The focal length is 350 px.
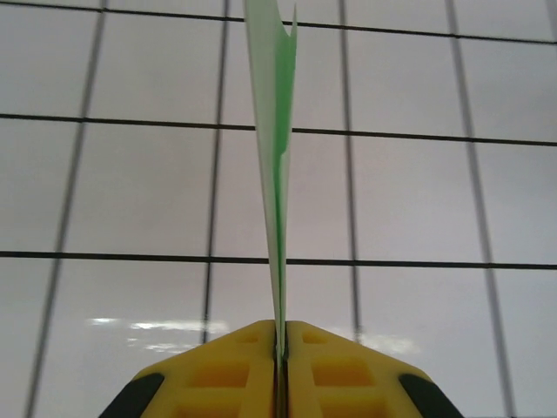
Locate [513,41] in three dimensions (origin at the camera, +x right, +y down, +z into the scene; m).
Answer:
(0.213, -0.153, 0.307)

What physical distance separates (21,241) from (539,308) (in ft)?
1.179

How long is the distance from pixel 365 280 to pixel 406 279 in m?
0.030

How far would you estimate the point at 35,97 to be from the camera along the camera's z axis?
0.834 feet

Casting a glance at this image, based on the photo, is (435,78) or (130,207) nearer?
(130,207)

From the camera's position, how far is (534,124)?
0.281 m

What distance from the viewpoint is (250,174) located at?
251 millimetres

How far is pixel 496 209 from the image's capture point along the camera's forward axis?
25.9 cm

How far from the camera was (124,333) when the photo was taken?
21.6cm

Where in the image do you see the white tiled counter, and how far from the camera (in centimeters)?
(417,192), 25.7 centimeters

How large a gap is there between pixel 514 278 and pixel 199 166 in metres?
0.241

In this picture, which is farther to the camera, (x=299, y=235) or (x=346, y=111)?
(x=346, y=111)

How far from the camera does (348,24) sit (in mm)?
293

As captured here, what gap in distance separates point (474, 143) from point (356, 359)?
0.261m

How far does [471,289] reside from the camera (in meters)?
0.241

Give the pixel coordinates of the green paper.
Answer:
(274, 131)

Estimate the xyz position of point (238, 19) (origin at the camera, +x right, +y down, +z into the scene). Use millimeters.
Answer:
(-33, -161, 287)

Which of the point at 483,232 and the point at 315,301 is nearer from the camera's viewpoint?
the point at 315,301

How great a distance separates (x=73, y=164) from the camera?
0.243 meters
